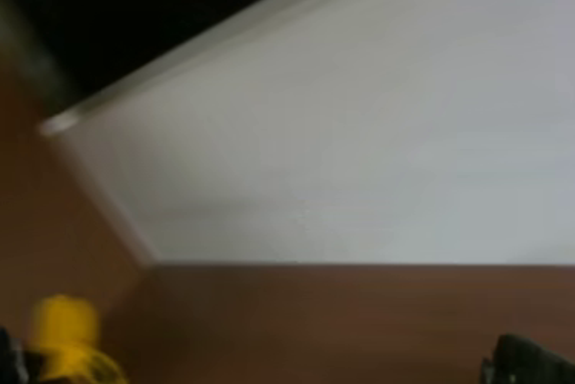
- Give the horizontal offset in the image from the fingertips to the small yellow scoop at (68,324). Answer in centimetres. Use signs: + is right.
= -15.0
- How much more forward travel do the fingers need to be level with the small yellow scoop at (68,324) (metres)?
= 0.233
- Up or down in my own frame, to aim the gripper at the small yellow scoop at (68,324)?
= down
